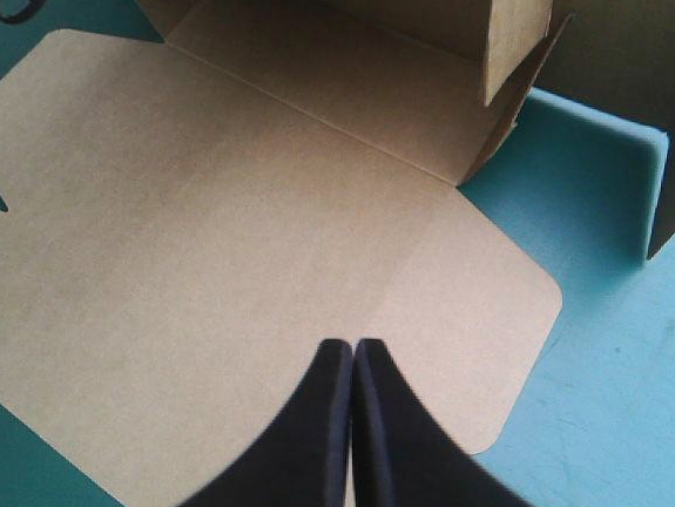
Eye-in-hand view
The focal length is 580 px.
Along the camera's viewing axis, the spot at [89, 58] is 0.489 m out.
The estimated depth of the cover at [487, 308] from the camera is 0.379 m.
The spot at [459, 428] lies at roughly 0.354 m from the camera.
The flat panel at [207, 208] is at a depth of 0.425 m.
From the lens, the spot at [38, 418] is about 0.379 m away.
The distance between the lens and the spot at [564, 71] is 0.394 m.
